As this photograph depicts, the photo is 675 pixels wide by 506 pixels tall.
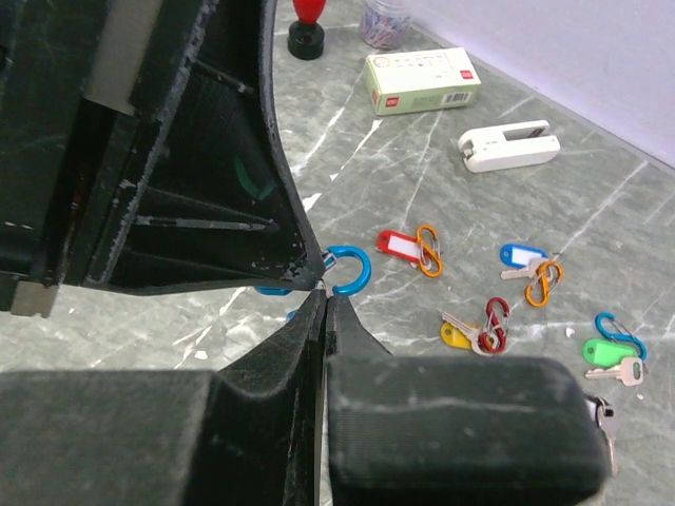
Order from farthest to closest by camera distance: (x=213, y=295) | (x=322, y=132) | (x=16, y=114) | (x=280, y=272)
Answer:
(x=322, y=132) → (x=213, y=295) → (x=280, y=272) → (x=16, y=114)

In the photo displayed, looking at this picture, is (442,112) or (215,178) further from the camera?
(442,112)

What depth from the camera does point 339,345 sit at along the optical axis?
0.09 meters

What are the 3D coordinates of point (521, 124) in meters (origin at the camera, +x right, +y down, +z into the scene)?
(0.183, -0.130, 0.429)

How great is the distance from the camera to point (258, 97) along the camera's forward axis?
0.328 ft

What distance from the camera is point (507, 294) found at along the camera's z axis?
37.7 centimetres

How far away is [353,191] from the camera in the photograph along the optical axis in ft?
1.31

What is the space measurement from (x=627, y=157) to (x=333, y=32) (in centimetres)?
37.1

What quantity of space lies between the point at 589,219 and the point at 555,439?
0.47 m

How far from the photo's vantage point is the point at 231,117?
0.11 metres

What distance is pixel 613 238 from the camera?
1.384 ft

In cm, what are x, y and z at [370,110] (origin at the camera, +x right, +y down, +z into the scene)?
(2.7, -15.1, 44.6)

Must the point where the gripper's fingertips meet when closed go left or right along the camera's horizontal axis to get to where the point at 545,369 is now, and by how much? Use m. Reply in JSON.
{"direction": "right", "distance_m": 0.020}

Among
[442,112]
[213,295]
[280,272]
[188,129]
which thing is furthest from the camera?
[442,112]

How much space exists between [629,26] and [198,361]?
1.689 feet

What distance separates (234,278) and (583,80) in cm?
50.9

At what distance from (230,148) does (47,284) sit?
0.176ft

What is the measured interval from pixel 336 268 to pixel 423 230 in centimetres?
9.2

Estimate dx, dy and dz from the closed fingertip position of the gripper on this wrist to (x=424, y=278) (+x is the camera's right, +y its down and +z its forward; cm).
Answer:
(7.4, 0.9, 22.1)

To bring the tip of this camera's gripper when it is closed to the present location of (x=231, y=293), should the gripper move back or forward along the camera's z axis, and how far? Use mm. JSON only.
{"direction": "forward", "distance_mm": 190}

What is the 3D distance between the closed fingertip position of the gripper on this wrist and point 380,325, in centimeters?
20.5

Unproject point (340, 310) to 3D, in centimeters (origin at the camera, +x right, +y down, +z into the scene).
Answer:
(-0.2, 1.8, 12.2)

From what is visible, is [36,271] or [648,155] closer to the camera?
[36,271]

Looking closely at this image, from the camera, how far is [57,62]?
0.07 m

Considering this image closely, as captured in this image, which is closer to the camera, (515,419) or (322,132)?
(515,419)

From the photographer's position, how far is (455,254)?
0.39m

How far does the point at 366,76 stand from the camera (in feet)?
1.47
